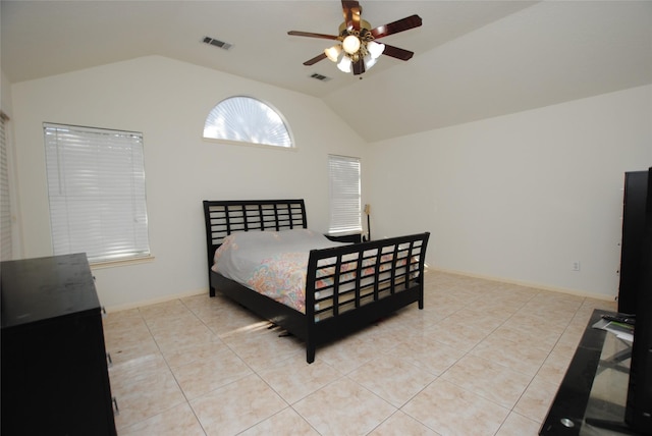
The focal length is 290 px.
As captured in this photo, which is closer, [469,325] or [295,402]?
[295,402]

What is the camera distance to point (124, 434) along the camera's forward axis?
1659mm

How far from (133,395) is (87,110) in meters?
2.99

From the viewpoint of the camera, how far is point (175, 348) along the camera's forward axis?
261cm

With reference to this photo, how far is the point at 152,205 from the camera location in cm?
366

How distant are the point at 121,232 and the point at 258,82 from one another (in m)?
2.85

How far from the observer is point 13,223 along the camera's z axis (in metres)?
2.78

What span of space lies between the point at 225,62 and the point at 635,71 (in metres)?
4.69

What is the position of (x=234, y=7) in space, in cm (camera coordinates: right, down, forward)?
(-82, -190, 266)

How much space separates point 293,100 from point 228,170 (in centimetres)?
172

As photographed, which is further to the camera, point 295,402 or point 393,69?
point 393,69

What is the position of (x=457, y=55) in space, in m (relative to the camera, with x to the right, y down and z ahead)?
(1.61, -1.99, 3.60)

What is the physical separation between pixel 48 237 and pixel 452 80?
516cm

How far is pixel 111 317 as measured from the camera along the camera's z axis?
3.28 meters

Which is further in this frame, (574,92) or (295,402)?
(574,92)

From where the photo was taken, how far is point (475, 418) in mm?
1751

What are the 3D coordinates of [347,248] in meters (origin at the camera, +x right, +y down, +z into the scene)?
(0.18, 0.25, 2.47)

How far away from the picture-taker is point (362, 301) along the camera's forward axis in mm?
2799

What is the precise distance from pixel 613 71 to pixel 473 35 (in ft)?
5.13

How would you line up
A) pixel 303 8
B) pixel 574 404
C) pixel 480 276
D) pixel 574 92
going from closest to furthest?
1. pixel 574 404
2. pixel 303 8
3. pixel 574 92
4. pixel 480 276

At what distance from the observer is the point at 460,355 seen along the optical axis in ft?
8.03

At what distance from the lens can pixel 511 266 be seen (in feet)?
14.3

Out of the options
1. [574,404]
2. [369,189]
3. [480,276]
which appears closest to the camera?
[574,404]
